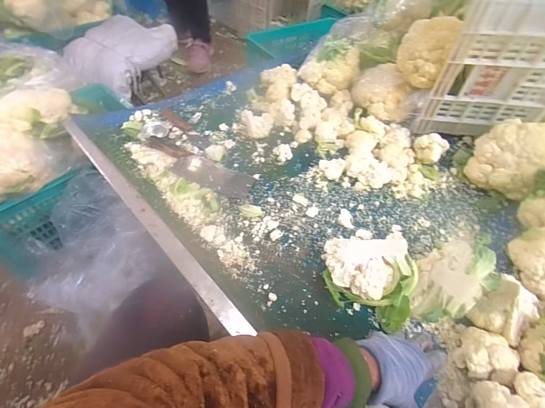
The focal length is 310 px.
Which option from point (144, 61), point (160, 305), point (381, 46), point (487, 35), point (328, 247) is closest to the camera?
point (160, 305)

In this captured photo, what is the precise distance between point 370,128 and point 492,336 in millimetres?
506

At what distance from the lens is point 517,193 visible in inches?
26.39

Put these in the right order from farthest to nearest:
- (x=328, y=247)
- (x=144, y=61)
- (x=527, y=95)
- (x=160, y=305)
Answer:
1. (x=144, y=61)
2. (x=527, y=95)
3. (x=328, y=247)
4. (x=160, y=305)

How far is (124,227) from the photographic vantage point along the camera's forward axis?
0.656 m

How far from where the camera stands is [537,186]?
2.062 ft

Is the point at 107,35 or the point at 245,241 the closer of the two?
the point at 245,241

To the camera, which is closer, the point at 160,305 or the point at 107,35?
the point at 160,305

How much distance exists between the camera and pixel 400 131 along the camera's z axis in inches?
30.58

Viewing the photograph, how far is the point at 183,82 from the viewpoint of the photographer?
1631mm

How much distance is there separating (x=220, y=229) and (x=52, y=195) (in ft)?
1.683

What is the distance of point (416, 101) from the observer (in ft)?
2.454

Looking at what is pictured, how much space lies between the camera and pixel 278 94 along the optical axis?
2.772 feet

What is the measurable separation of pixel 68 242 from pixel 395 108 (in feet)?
2.911

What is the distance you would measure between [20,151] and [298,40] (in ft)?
3.834

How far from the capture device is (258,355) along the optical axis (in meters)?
0.321

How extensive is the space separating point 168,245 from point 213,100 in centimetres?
49.6

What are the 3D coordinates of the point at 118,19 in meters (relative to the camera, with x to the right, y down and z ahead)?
(-0.650, -0.780, 1.322)

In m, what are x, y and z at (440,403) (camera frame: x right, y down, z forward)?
(0.241, 0.286, 0.448)

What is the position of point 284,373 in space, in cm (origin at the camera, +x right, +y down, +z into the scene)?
(1.2, 16.8, 31.1)

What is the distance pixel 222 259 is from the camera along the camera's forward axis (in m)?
0.558

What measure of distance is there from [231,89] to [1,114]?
560 millimetres

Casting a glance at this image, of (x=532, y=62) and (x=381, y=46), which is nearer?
(x=532, y=62)
